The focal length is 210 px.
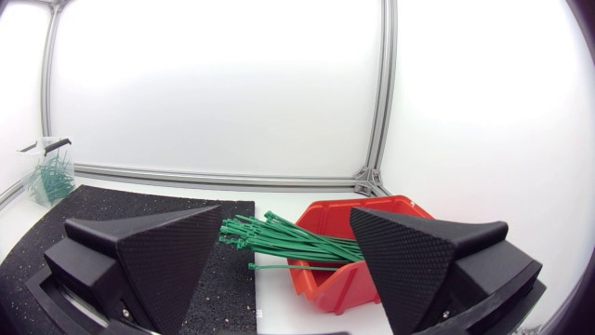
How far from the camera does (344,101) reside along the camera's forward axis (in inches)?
23.95

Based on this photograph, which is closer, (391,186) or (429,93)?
(429,93)

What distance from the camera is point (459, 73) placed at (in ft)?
1.008

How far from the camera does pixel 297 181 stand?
2.039 feet

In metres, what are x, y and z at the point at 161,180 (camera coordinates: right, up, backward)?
(-0.392, -0.074, -0.564)

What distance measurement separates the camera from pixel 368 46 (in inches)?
22.00

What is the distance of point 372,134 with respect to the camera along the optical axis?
63.2cm

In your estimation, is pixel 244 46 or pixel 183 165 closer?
pixel 244 46

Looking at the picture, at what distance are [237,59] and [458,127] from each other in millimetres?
573

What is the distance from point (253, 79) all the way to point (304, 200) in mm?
367

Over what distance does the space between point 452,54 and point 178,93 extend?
0.711m

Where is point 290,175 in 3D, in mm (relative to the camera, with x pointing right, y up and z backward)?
(5, -57, -656)

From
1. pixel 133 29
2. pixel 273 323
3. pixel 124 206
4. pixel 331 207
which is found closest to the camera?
pixel 273 323

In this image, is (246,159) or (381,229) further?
(246,159)

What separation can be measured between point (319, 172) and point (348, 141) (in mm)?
134

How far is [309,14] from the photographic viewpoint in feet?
1.681

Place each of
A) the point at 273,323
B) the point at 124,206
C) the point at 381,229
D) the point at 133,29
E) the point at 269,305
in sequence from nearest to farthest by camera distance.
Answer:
1. the point at 381,229
2. the point at 273,323
3. the point at 269,305
4. the point at 124,206
5. the point at 133,29

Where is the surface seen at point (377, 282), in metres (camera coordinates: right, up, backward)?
(0.039, -0.055, -0.075)

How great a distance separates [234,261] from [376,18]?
75.3 centimetres

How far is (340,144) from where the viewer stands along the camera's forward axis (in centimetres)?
65.0

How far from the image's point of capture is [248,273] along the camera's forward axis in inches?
11.85

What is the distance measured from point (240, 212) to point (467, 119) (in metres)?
0.533

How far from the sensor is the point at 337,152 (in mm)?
656
